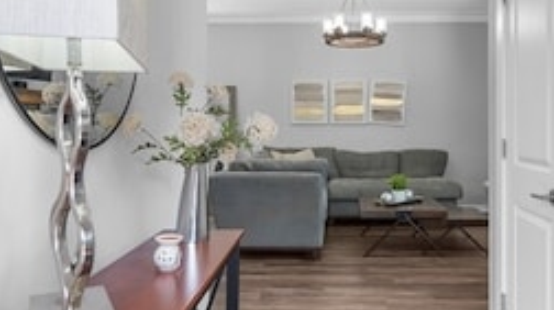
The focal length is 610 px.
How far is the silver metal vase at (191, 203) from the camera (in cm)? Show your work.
Edges: (193, 163), (192, 244)
Actual size ≈ 27.7 cm
Size in the image = √((193 − 192)² + (244 − 163)²) = 81 px
Distance = focal length × actual size / size in the image = 610 × 27.7 / 81 = 208.6 cm
